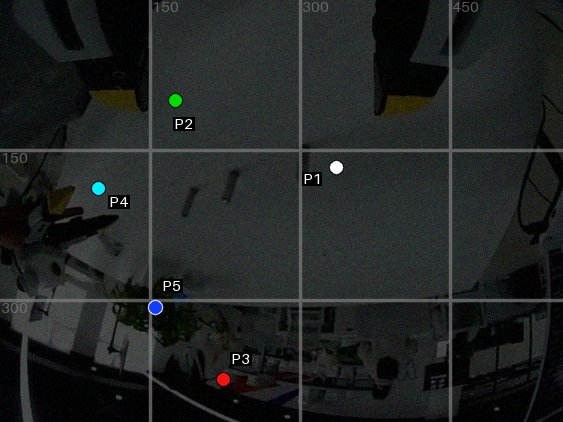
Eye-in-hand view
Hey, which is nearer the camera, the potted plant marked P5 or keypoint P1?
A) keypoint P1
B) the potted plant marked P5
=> A) keypoint P1
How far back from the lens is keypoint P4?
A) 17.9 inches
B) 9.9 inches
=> A) 17.9 inches
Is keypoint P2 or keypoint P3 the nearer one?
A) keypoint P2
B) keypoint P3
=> A) keypoint P2
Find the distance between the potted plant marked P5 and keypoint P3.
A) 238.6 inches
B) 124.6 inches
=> A) 238.6 inches
